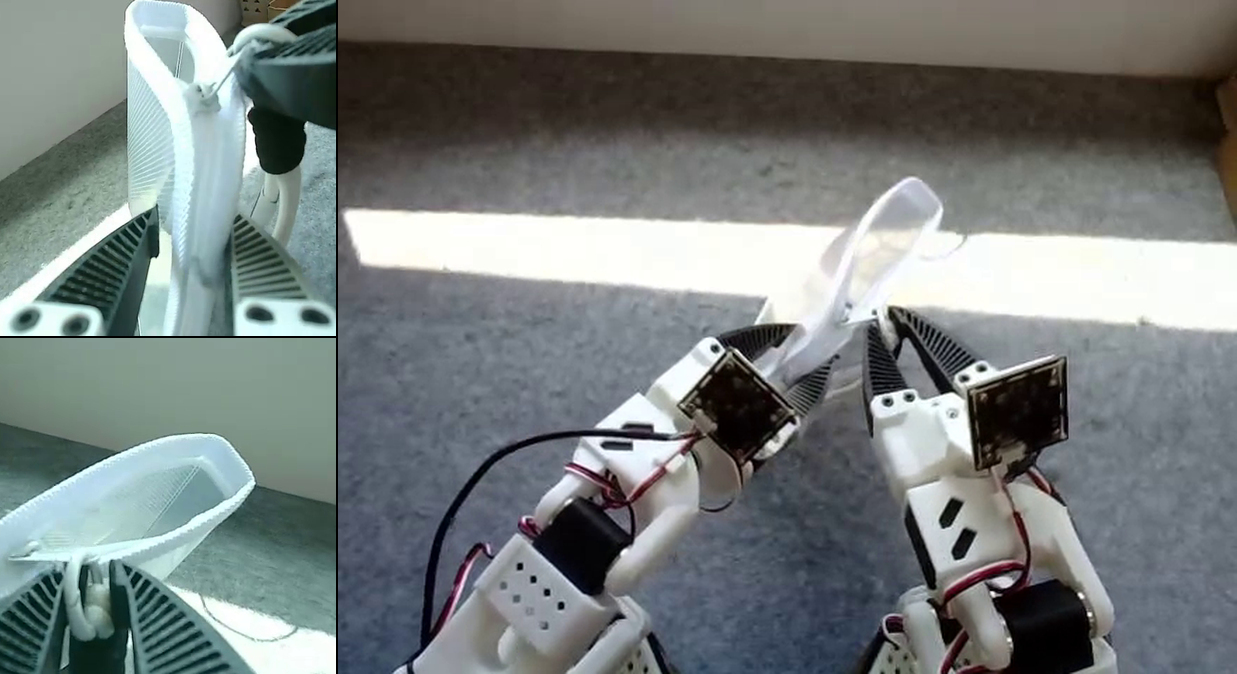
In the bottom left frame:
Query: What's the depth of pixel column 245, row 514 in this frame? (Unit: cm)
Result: Around 47.3 centimeters.
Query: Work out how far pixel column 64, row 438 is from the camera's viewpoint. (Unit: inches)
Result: The depth is 21.9 inches.
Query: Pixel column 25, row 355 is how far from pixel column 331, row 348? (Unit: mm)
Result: approx 340 millimeters
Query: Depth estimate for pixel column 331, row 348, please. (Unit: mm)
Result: About 418 millimeters.
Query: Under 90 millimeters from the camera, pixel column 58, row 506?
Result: No
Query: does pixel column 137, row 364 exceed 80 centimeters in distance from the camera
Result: No
